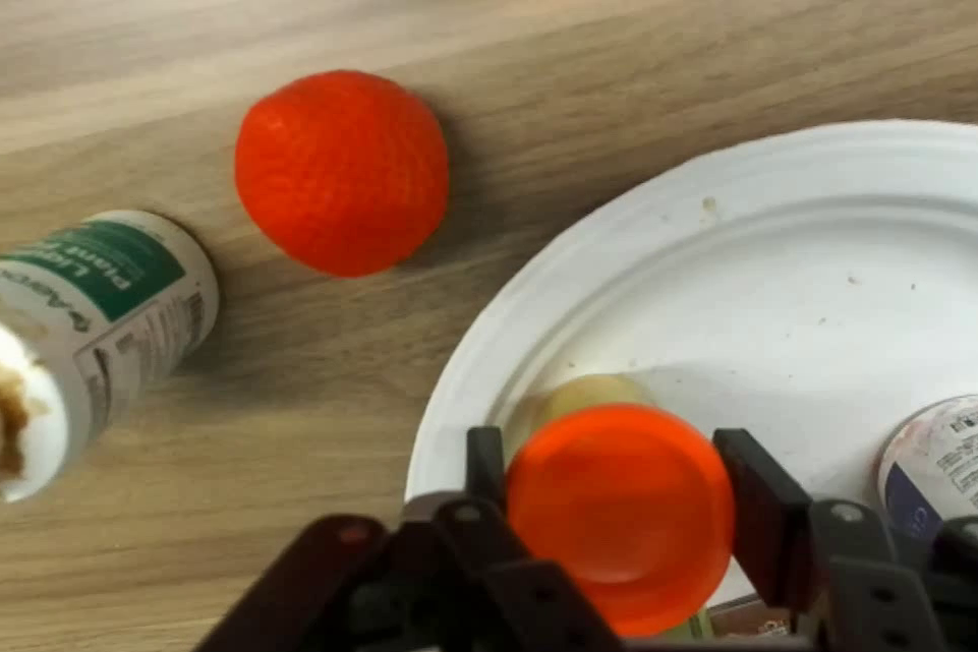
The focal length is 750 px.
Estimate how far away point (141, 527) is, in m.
0.234
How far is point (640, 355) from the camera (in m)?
0.198
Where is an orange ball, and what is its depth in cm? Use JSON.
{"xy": [343, 173], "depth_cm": 14.3}
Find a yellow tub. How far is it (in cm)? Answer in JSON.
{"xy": [618, 518], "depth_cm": 15.8}
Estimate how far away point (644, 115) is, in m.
0.176
